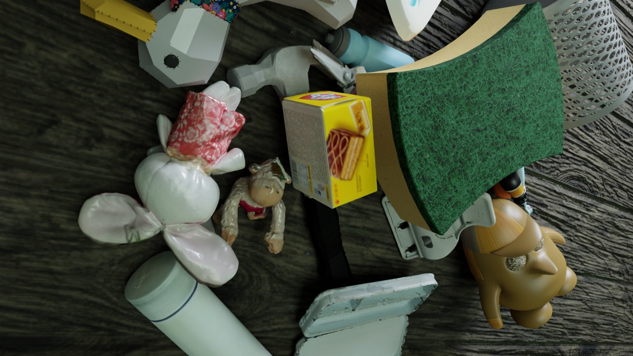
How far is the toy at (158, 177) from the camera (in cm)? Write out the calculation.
Edges: (217, 81), (217, 287)
Actual size parallel to the image plane ≈ 19.9 cm
Apparent size = 287 − 81 = 206 px
Focal length ≈ 450 px
Depth = focal length × actual size ÷ apparent size = 450 × 19.9 ÷ 206 = 43.5 cm
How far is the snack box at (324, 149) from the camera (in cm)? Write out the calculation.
Edges: (329, 91), (330, 207)
Actual size parallel to the image plane ≈ 12.4 cm
Apparent size = √((330 − 329)² + (207 − 91)²) = 116 px
Depth = focal length × actual size ÷ apparent size = 450 × 12.4 ÷ 116 = 48.1 cm
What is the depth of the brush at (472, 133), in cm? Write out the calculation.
Edges: (376, 170), (561, 79)
Actual size parallel to the image plane ≈ 25.0 cm
Apparent size = √((561 − 376)² + (170 − 79)²) = 206 px
Depth = focal length × actual size ÷ apparent size = 450 × 25.0 ÷ 206 = 54.6 cm
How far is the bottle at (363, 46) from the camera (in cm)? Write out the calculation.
Edges: (326, 34), (400, 66)
Actual size parallel to the image plane ≈ 9.8 cm
Apparent size = √((400 − 326)² + (66 − 34)²) = 81 px
Depth = focal length × actual size ÷ apparent size = 450 × 9.8 ÷ 81 = 54.4 cm
